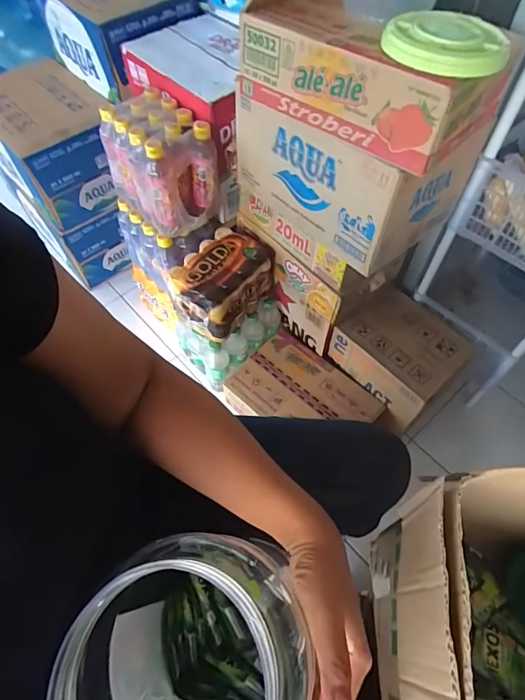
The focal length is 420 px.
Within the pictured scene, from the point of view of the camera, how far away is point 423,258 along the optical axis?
947mm

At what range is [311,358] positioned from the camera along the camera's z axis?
42.19 inches

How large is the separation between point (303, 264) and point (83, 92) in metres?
0.70

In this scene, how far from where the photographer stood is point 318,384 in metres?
1.02

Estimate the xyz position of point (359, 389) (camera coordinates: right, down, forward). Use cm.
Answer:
(23.6, 9.7, 101.6)

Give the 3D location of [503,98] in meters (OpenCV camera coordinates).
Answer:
(0.367, -0.383, 0.638)

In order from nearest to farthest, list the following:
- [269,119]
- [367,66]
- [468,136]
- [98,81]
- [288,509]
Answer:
1. [288,509]
2. [367,66]
3. [468,136]
4. [269,119]
5. [98,81]

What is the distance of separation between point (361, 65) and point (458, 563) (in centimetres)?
55.0

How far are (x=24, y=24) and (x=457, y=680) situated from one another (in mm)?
1888

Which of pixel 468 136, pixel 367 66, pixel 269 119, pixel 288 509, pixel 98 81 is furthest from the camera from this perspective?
pixel 98 81

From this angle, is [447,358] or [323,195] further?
[447,358]

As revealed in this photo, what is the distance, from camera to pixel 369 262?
27.80 inches

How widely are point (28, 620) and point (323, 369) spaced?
0.80 metres

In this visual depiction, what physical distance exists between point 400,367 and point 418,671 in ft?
2.10

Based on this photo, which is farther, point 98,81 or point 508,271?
point 508,271

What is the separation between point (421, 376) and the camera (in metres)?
0.90

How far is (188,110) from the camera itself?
31.86 inches

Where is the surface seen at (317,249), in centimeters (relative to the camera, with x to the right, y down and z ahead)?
(10.9, -20.0, 83.0)

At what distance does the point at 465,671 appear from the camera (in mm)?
290

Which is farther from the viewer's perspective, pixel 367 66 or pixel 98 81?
pixel 98 81

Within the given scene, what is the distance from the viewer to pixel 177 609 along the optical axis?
0.38 m

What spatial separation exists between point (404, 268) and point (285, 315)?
31.1cm

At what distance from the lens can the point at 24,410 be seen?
0.41 metres
